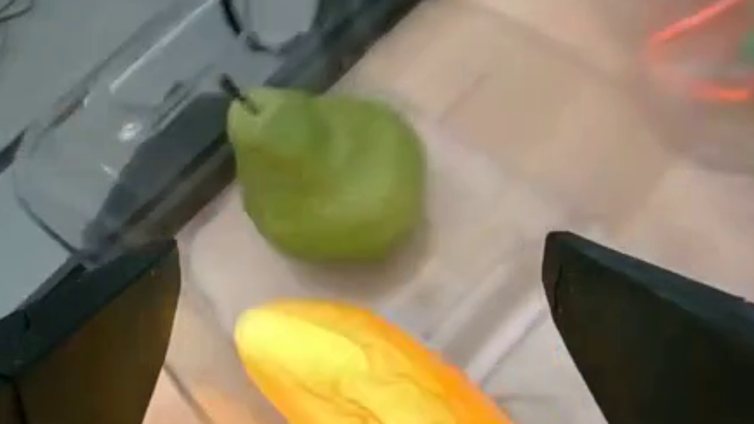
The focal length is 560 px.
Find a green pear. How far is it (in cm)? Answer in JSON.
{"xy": [329, 176], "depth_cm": 21.5}
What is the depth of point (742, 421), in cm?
6.3
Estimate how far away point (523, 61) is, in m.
0.290
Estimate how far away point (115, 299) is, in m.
0.079
